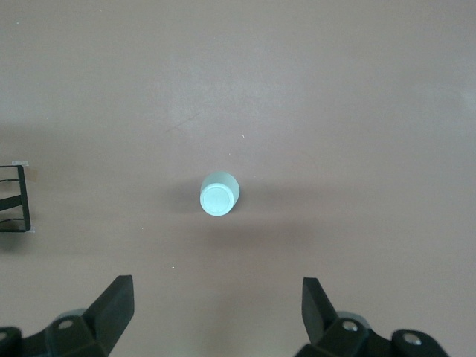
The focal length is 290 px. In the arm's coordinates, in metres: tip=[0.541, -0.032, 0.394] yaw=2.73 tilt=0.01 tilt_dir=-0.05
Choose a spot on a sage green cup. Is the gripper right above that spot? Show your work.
Sage green cup: at (219, 195)
Where the gripper would land: (233, 192)
Offset right in the picture ≈ -0.022 m
Offset up in the picture ≈ -0.003 m
Picture right, in the arm's axes = (cos(yaw), sin(yaw)) = (cos(2.73), sin(2.73)) = (-0.916, 0.400)
Picture up, in the arm's axes = (-sin(yaw), cos(yaw)) = (-0.400, -0.916)
Move = offset right × picture right + offset up × picture up = -0.022 × (-0.916, 0.400) + (-0.003) × (-0.400, -0.916) = (0.021, -0.006) m
Goal = tip + move = (0.541, -0.032) + (0.021, -0.006) = (0.562, -0.038) m
Distance to move = √(0.021² + (-0.006)²) = 0.022 m
Lined up (within 0.02 m)? 0.022 ≥ 0.02, so no
